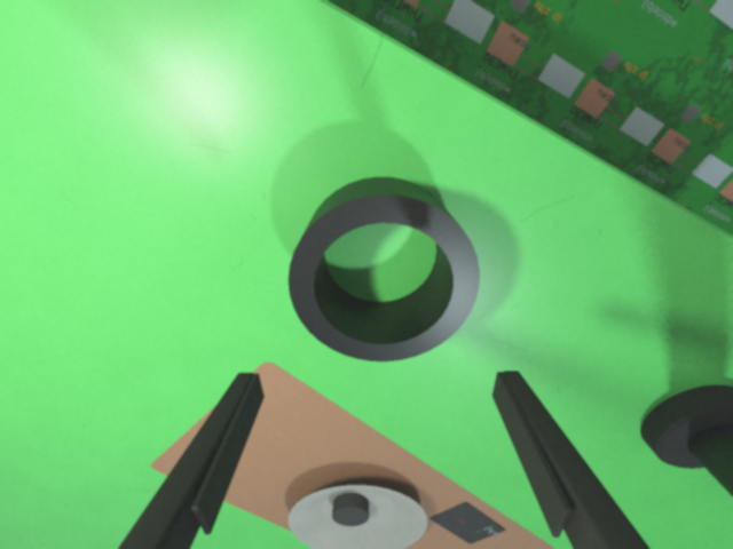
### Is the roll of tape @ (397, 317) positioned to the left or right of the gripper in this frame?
I'm going with right.

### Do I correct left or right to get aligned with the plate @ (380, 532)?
Easy: right.

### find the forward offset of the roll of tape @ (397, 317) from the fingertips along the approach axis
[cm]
About 9.1cm.

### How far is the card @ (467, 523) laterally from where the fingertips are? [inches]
Should be 4.6in to the right.

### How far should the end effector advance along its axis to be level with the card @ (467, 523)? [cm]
About 11.9cm, forward only.

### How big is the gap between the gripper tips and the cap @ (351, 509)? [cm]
It measures 30.1cm.

